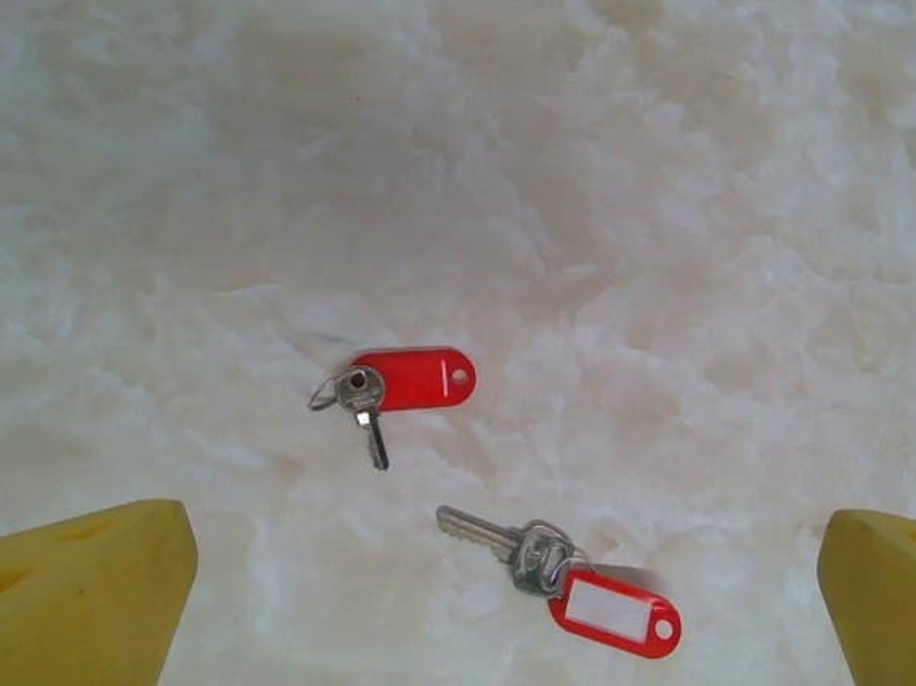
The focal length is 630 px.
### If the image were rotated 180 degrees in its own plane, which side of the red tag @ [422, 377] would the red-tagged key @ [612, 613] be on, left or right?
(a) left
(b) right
a

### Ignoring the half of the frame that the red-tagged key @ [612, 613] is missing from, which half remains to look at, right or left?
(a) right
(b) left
a

